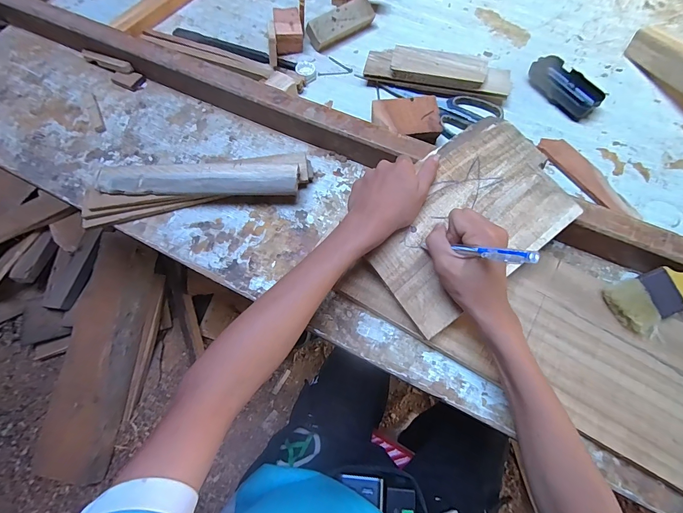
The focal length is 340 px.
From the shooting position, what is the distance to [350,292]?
0.387 metres

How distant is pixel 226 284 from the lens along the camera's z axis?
1.371ft

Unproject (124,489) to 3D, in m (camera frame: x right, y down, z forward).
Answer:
(-0.128, 0.137, 0.206)

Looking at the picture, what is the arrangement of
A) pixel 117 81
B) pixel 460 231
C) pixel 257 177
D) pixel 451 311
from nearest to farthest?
pixel 460 231
pixel 451 311
pixel 257 177
pixel 117 81

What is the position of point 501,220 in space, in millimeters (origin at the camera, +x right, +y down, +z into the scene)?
(173, -38, 365)

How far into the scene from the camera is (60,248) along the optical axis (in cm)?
113.9

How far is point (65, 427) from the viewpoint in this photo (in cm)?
100.5

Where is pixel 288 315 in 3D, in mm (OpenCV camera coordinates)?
(-47, 52, 305)

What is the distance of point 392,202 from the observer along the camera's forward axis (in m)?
0.348

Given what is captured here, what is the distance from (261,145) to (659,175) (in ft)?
1.797

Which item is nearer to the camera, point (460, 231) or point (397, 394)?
point (460, 231)

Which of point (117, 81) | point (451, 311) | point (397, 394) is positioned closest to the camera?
point (451, 311)

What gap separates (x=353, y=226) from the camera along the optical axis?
336 millimetres

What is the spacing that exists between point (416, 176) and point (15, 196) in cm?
138.2

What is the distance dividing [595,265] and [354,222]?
0.301 m

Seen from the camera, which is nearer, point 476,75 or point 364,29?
point 476,75

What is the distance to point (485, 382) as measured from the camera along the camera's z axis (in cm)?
35.6

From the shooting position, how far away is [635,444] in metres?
0.315

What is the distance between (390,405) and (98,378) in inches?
33.52

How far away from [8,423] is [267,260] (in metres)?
1.215

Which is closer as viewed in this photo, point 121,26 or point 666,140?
point 666,140

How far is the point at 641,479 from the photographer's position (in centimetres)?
31.4

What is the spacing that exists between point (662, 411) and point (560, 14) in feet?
2.100
